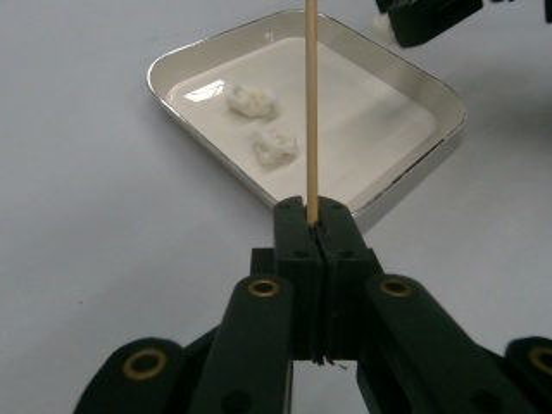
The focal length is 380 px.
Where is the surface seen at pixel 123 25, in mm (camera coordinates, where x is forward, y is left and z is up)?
(269, 111, 133)

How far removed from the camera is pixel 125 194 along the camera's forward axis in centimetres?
18.2

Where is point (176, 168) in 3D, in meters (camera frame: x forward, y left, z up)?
(0.196, 0.052, 0.020)

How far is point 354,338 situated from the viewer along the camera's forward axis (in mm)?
77

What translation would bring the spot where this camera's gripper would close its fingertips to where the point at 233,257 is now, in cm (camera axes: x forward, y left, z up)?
(5.5, 2.7, -1.5)

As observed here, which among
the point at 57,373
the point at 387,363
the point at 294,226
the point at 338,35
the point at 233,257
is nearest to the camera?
the point at 387,363

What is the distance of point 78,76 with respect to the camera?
23.0 cm

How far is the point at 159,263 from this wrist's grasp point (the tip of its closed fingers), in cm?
7.8

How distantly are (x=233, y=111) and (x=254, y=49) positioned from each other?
0.07 m

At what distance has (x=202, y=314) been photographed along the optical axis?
15.2cm

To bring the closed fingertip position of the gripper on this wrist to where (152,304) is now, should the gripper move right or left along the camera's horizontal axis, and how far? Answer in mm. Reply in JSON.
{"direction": "left", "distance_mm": 58}

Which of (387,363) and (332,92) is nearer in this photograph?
(387,363)

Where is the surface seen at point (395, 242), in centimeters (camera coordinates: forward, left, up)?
(18.5, -5.9, -1.7)

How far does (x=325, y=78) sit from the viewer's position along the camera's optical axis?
256 mm

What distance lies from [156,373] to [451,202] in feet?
0.62

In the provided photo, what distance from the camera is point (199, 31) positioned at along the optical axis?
0.906 ft

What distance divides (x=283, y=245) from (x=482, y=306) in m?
0.13

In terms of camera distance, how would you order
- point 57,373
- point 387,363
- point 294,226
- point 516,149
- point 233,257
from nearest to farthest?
point 387,363
point 294,226
point 57,373
point 233,257
point 516,149

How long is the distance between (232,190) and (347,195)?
6.0 cm

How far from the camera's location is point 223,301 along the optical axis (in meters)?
0.16

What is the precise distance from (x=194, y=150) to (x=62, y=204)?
7.0 centimetres

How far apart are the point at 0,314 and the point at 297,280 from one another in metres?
0.13

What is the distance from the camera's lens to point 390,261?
17.8cm

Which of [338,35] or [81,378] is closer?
[81,378]

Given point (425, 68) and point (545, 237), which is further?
point (425, 68)

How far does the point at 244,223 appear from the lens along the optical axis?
0.18m

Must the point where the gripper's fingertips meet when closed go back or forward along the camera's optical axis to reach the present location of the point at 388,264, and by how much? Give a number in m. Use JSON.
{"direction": "forward", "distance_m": 0.063}
